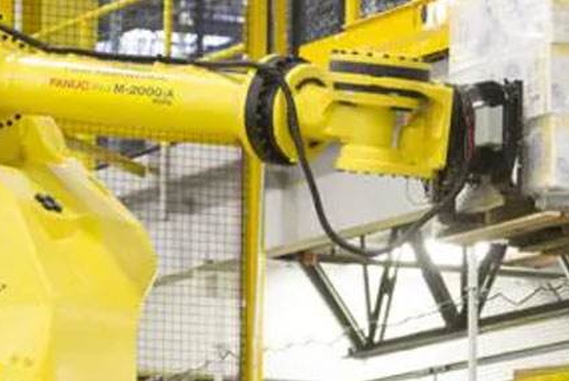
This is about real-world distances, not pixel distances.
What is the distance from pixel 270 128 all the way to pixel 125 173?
441cm

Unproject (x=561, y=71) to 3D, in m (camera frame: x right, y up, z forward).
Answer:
(1.00, 0.43, 7.56)

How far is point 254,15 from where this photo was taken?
35.2ft

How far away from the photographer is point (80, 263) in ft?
26.5

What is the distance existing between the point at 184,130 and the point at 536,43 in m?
1.34

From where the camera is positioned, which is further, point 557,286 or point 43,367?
point 557,286

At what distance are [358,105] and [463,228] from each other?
617 mm

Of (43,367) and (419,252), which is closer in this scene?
(43,367)

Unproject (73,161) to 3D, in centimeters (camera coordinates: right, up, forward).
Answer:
(-87, 12, 870)

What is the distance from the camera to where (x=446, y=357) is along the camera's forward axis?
17073mm

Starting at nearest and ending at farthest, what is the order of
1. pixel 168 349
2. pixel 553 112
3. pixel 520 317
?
pixel 553 112 < pixel 168 349 < pixel 520 317

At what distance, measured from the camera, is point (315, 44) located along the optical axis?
40.6 feet

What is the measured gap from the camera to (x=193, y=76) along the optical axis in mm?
7870

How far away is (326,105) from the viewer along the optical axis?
750cm

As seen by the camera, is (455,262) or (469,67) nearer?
(469,67)

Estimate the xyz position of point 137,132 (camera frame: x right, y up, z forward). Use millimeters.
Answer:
(-642, 255, 9170)

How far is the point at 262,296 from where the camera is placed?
34.3 ft

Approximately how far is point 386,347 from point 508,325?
4.22ft

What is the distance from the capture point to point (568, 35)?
25.2ft

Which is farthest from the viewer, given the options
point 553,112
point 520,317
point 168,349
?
point 520,317

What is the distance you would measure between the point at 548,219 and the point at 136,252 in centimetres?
175

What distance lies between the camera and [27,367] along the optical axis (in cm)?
773

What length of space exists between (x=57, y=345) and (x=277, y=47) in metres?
3.47
